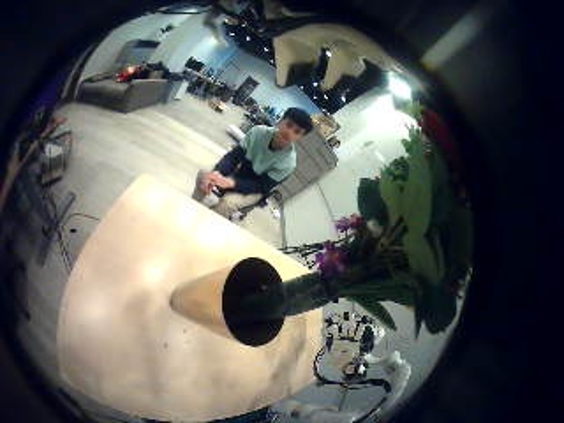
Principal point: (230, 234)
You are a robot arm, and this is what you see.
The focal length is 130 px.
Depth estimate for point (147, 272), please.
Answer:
around 29.3 centimetres
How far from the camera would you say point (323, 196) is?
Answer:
around 168.5 centimetres
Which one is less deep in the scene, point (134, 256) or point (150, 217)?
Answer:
point (134, 256)
